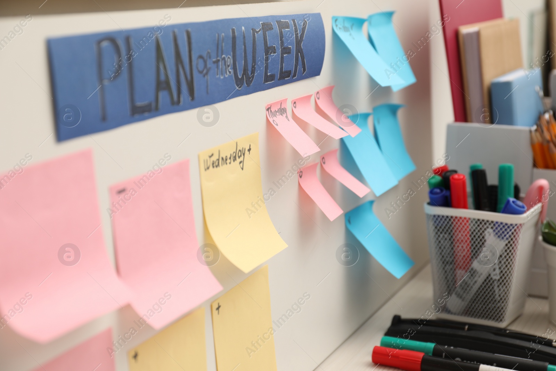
[request] What's the mesh pencil holder's width? Round it.
[reply] 8 cm
[request] Length of the curled pink note at pixel (161, 244)? Round it.
[reply] 8 cm
[request] How far is the mesh pencil holder from me, looking through this camera? Round it.
[reply] 60 cm
[request] Estimate the physical length of the yellow sticky note at pixel (238, 203) from the picture. Round it.
[reply] 8 cm
